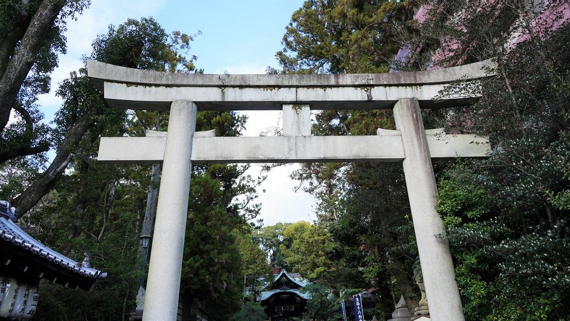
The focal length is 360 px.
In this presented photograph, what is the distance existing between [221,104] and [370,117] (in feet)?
16.9

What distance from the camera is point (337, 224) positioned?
44.4 feet

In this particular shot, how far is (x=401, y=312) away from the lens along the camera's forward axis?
9766 millimetres

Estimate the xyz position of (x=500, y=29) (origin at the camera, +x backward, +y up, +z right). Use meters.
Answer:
(-6.02, 2.21, 3.65)

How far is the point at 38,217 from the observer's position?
459 inches

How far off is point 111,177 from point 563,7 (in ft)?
40.3

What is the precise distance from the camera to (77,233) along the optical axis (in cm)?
1116

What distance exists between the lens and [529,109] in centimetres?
514

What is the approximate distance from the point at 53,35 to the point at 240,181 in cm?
889

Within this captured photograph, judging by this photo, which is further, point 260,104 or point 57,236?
point 57,236

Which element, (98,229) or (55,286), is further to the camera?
(98,229)

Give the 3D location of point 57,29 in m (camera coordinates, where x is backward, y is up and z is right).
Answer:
(-9.16, 3.35, -5.84)

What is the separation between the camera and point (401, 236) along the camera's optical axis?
29.9ft

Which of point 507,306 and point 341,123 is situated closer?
point 507,306

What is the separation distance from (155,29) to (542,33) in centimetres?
959

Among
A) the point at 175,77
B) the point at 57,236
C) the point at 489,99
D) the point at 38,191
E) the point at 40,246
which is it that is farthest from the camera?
the point at 57,236

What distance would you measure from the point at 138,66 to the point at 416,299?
10680 millimetres

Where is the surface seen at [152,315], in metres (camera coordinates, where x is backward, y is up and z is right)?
(-5.07, -2.20, -1.89)

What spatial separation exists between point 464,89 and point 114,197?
13.0 meters

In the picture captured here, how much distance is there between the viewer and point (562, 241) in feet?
13.8

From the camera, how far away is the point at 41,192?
7.98m

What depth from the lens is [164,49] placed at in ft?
44.0

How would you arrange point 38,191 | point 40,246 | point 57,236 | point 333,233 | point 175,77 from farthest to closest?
point 333,233, point 57,236, point 38,191, point 175,77, point 40,246
